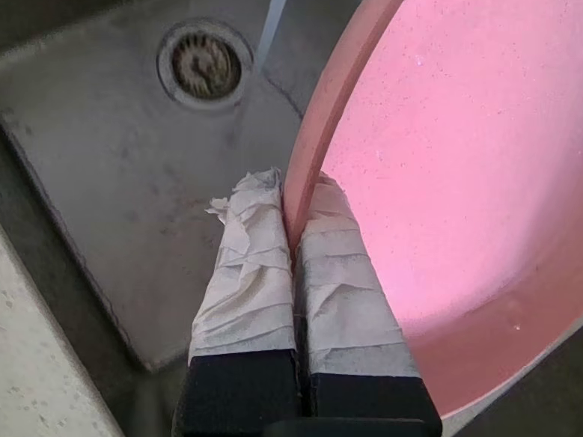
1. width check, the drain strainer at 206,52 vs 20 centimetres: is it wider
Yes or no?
no
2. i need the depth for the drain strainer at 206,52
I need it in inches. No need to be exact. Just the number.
22
